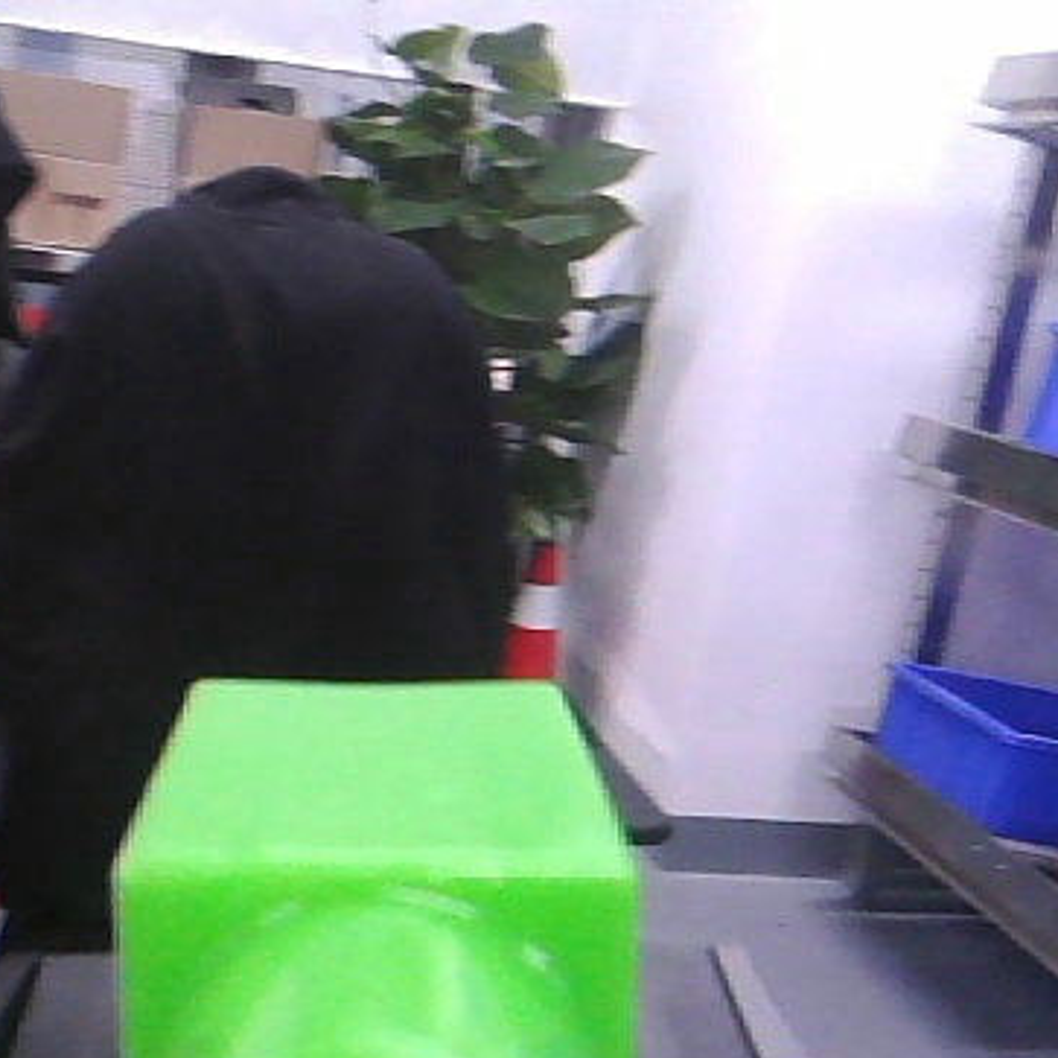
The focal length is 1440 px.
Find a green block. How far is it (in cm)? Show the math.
Location: (377, 875)
Edge pixels: (123, 1040), (631, 1040)
Size in pixels = 631 − 123 = 508 px
Real size ≈ 3.1 cm
Depth = focal length × real size / size in pixels = 1440 × 3.1 / 508 = 8.8 cm
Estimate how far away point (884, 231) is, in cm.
232.1
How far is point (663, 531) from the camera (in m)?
2.66
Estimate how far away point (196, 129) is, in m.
2.63
